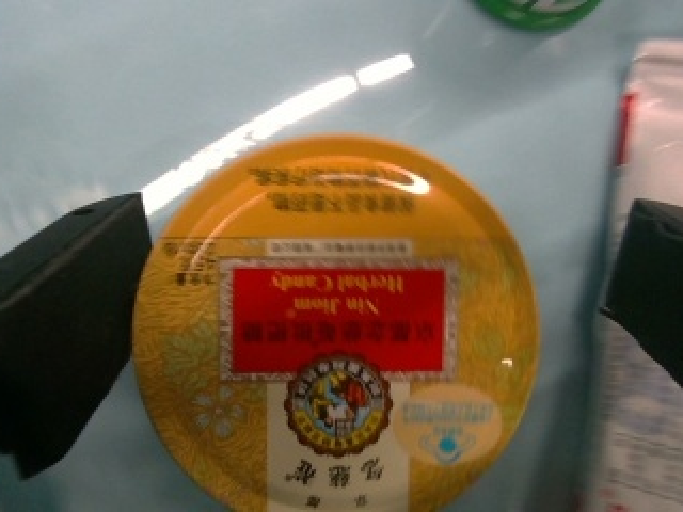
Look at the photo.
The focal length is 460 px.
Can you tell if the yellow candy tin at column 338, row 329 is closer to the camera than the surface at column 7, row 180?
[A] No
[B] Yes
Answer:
B
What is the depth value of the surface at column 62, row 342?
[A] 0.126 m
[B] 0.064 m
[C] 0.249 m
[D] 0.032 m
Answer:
B
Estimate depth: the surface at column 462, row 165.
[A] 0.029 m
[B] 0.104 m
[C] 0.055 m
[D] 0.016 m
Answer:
B
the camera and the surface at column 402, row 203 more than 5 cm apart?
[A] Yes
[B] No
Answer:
A
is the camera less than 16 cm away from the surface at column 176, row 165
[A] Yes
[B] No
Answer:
A
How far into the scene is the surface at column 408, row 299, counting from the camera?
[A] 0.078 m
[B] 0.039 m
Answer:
A
